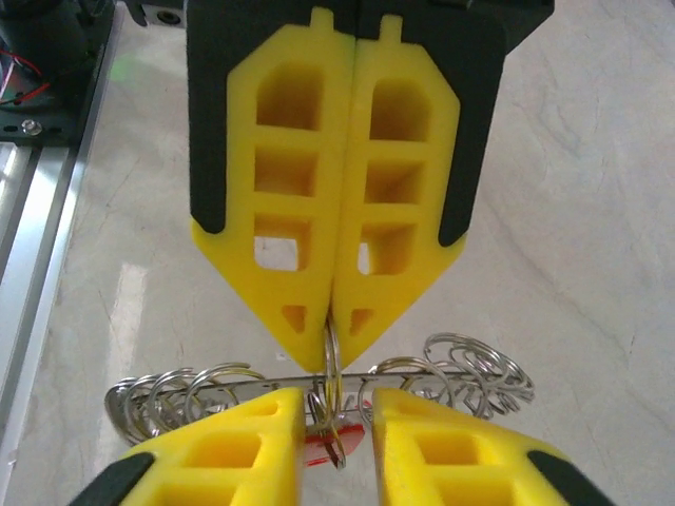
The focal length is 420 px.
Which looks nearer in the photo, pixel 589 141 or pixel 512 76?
pixel 589 141

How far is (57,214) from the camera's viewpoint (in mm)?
328

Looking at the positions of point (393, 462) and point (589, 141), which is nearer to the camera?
point (393, 462)

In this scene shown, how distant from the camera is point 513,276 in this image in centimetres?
34.8

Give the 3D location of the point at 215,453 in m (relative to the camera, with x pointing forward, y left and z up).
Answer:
(0.072, 0.021, -0.035)

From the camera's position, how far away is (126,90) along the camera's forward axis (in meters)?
0.393

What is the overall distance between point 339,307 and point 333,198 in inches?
0.85

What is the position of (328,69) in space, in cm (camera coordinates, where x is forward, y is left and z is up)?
(6.9, 0.1, 3.1)

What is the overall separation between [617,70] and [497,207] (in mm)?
280

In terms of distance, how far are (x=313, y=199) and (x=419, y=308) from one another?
26.7 cm

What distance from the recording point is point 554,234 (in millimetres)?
372

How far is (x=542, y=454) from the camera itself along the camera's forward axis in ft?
0.204

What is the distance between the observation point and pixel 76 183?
342 mm

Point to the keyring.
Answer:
(191,397)

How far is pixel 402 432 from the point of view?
6.9 cm

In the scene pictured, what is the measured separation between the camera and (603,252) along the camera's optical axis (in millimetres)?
369

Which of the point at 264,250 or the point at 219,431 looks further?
the point at 264,250

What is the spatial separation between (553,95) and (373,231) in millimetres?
473
